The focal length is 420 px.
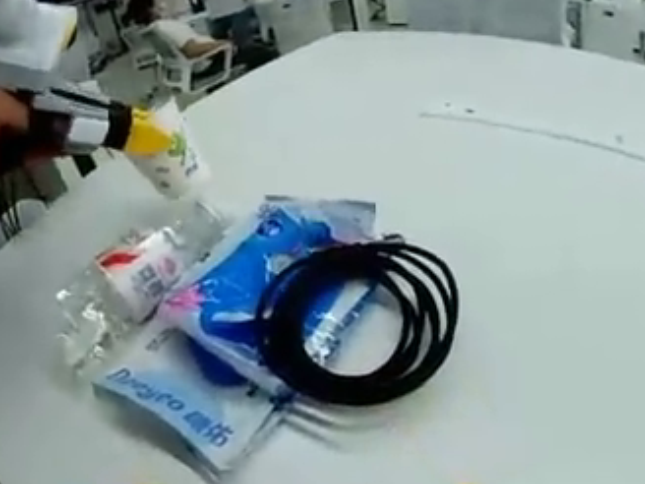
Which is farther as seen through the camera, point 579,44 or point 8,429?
point 579,44

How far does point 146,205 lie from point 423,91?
411 mm

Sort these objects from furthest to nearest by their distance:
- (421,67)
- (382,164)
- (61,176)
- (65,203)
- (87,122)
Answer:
(61,176) > (421,67) > (65,203) > (382,164) > (87,122)

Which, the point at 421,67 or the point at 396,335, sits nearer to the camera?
the point at 396,335

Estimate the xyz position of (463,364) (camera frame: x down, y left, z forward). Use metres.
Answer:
(0.066, -0.080, 0.217)

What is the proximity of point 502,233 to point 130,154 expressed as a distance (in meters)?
0.309

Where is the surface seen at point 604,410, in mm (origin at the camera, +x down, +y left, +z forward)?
(83, -156, 174)

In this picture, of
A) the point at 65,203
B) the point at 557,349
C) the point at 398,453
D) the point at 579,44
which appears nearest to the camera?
the point at 398,453

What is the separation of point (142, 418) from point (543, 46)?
1.037 m

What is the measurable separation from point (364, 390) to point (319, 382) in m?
0.024

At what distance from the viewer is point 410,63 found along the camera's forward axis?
0.715m

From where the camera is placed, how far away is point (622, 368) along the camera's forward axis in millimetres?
190

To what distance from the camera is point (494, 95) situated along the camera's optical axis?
535 millimetres

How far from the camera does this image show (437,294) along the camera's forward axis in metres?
0.260

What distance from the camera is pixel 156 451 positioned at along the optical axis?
201mm

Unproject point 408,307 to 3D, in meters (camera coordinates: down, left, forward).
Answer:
(0.038, -0.051, 0.242)

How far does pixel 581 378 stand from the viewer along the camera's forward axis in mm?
192

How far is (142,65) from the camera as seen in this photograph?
13.489 ft

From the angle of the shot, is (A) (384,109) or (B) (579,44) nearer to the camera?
(A) (384,109)

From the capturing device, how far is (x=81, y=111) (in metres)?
0.264

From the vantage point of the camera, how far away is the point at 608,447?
0.515ft

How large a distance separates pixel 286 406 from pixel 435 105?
1.470ft

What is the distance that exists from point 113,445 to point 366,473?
0.504 feet
